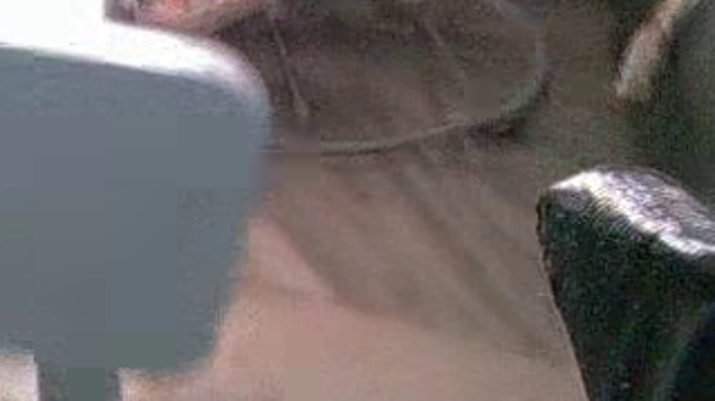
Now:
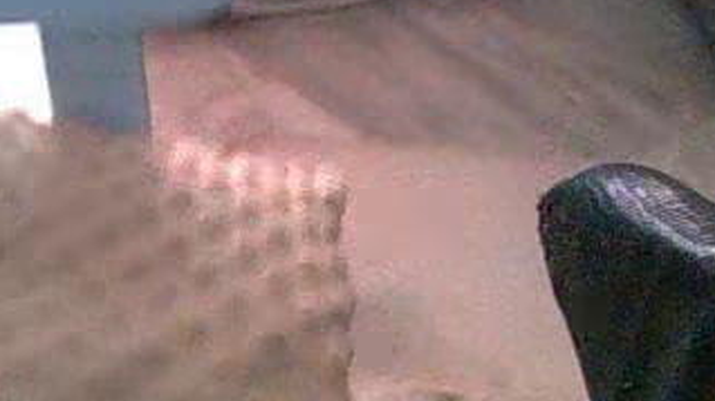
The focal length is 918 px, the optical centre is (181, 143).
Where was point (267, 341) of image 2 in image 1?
out of view
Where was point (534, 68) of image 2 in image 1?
[505, 250]
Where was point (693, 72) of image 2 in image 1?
hidden
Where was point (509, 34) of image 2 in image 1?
[489, 208]
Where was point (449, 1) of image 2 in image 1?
[441, 162]
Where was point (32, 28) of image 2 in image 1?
[33, 353]
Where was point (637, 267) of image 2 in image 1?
on the gripper
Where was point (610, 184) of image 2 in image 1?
on the gripper
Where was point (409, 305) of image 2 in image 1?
out of view
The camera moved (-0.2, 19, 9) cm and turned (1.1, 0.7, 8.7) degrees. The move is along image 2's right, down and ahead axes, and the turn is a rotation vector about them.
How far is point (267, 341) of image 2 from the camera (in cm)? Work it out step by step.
Same point in image 1: out of view, so can't triangulate
Depth by eye ≈ 32.1 cm
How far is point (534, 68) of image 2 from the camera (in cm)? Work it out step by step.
Same point in image 1: (505, 250)
Lens distortion: small
Corrected for the turn = (505, 250) rotated by (-1.1, -0.7, -8.7) degrees = (507, 218)
Disparity in y = 218 − 68 = 150 px
Pixels from centre = 218 − 143 = 75 px
Depth = (focal length × move down − pixels from centre × move ahead) ÷ disparity = (918 × 19 − 75 × 9) ÷ 150 = (17442 − 675) ÷ 150 = 16767 ÷ 150 = 111.8 cm
